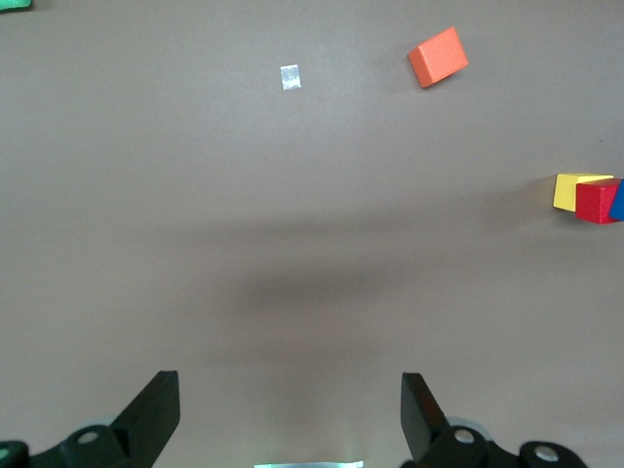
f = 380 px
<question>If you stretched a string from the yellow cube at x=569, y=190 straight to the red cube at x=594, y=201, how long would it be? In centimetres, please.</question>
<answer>5 cm</answer>
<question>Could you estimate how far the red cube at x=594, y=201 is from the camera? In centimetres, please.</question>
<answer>48 cm</answer>
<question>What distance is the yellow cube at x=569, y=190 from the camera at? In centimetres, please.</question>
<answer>53 cm</answer>
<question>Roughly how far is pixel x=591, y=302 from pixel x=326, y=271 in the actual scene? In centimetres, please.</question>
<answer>43 cm</answer>
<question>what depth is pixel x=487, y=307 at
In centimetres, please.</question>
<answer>60 cm</answer>
